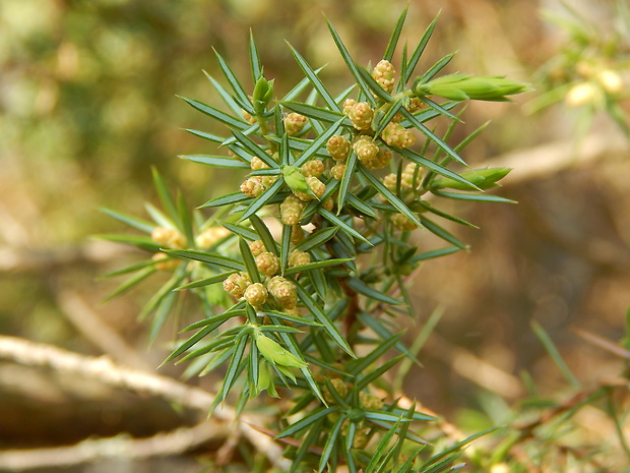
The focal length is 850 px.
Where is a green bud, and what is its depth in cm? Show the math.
Location: (470, 87)
Edges: (413, 86), (530, 89)
Apparent span = sqrt((530 - 413)^2 + (89 - 86)^2) = 117 px
True span ≈ 1.4 cm
Distance from the camera = focal length * true span / apparent span = 850 * 1.4 / 117 = 10.2 cm
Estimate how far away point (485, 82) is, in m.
0.105
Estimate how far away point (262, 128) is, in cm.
11.5
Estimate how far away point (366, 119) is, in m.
0.109
